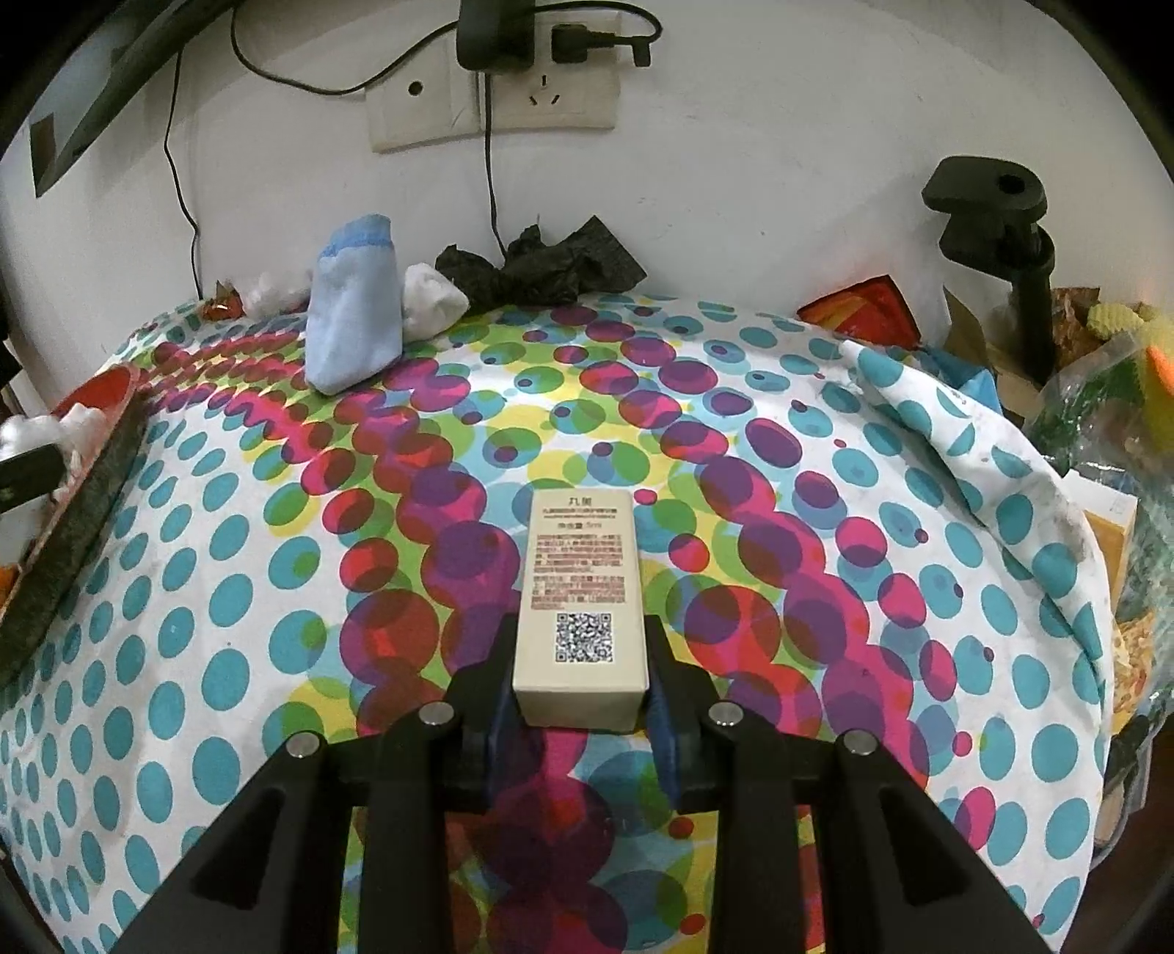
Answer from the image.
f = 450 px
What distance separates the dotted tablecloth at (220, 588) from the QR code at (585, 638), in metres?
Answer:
It's about 0.152 metres.
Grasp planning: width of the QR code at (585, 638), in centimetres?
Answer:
Best guess: 1.3 centimetres.
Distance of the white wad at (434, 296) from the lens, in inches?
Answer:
About 8.4 inches from the camera.
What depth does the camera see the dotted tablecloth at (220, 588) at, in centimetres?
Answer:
The dotted tablecloth at (220, 588) sits about 13.8 centimetres away.
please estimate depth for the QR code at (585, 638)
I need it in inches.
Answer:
About 3.9 inches from the camera.
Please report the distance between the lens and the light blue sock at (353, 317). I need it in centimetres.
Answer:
Depth: 19.6 centimetres.
